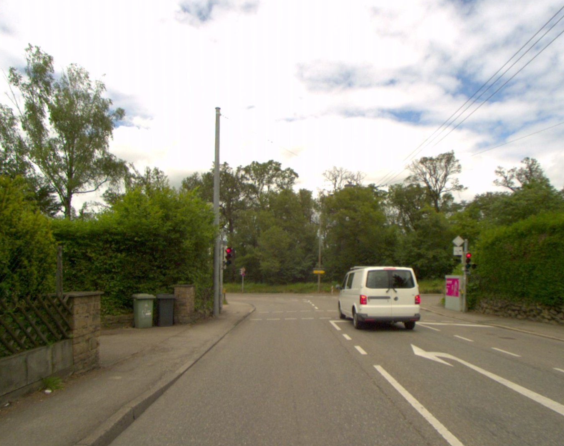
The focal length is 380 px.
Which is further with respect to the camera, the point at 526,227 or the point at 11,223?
the point at 526,227

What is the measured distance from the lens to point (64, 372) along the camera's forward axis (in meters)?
5.17

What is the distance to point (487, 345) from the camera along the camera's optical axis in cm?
923

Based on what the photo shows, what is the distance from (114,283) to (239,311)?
919cm

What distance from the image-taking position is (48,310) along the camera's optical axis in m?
5.20

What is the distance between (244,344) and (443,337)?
5.61 metres

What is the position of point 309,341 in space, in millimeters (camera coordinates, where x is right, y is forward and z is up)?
(744, 9786, -3171)

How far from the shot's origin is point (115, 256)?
11.9 metres

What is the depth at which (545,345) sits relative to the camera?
9.87 metres

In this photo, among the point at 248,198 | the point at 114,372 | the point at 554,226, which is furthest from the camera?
the point at 248,198

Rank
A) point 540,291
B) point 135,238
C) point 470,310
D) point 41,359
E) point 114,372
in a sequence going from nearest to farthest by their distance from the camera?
point 41,359
point 114,372
point 135,238
point 540,291
point 470,310

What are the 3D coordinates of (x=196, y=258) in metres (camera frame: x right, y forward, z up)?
(-3.07, 13.50, -1.31)

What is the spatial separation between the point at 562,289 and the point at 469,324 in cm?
374

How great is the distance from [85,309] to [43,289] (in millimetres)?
680

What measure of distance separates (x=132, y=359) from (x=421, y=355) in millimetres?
6057

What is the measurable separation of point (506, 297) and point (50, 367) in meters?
17.1

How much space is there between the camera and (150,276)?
12.2 metres

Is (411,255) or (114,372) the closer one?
(114,372)

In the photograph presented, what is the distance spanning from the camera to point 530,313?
1448cm

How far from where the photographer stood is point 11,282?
17.6 ft

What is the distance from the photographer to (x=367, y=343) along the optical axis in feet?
31.4

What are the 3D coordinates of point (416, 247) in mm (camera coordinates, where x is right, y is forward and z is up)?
(15767, 44476, -2958)

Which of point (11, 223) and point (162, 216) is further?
point (162, 216)
